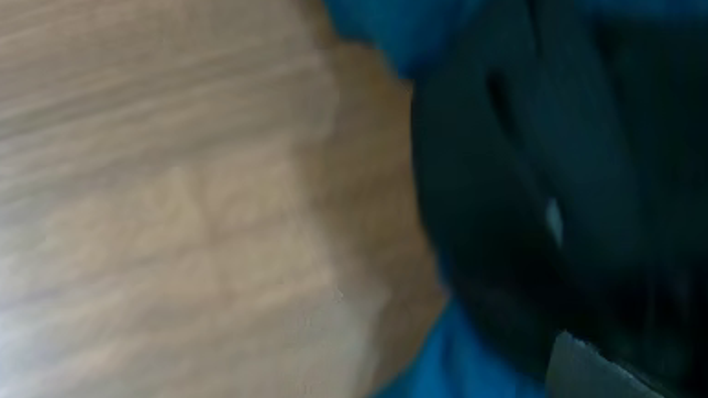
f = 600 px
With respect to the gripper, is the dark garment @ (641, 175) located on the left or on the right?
Looks like right.
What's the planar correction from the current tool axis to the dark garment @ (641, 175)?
You'd move 18.1 cm to the right and 6.5 cm down.
